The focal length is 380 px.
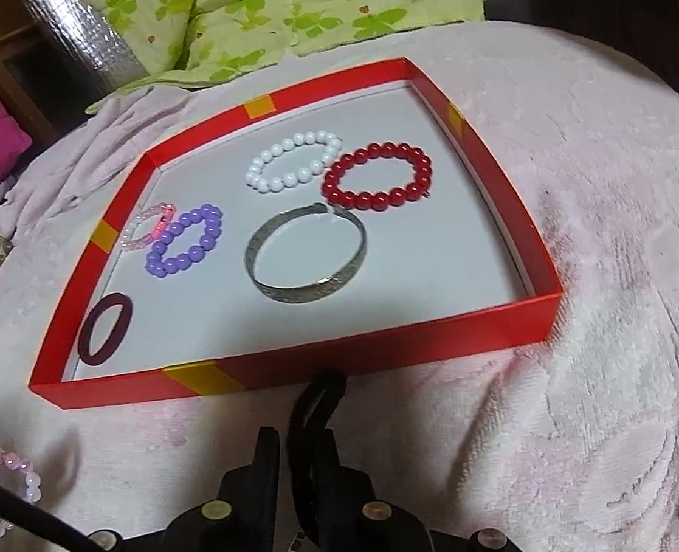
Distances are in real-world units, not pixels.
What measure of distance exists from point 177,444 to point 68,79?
1170 mm

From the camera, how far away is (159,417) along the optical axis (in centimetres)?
15.6

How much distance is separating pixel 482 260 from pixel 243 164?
19.6 centimetres

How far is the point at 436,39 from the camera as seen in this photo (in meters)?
0.426

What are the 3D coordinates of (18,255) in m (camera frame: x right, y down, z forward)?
(-0.522, -0.062, 0.451)

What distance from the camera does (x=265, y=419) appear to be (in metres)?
0.141

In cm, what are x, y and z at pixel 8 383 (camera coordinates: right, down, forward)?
(-29.5, 8.3, 22.7)

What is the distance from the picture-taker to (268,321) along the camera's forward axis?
0.555 feet

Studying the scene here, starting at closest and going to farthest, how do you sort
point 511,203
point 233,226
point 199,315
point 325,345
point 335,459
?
point 335,459, point 325,345, point 511,203, point 199,315, point 233,226

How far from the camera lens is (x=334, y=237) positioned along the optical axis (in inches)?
7.44

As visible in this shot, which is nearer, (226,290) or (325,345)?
(325,345)

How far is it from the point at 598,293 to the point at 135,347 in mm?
236

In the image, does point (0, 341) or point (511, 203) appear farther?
point (0, 341)

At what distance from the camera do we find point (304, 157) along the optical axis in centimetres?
25.2

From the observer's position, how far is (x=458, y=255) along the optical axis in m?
0.166

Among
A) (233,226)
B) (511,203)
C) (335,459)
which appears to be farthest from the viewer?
(233,226)

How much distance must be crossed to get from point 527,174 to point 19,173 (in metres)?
0.926

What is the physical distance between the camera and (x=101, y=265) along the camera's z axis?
0.794 ft

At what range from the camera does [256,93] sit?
0.448 meters

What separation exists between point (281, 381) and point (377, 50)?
472 mm

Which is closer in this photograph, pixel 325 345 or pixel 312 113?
pixel 325 345

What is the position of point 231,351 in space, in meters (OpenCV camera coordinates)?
(-0.049, 0.034, 0.164)

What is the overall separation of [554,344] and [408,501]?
8.0 cm
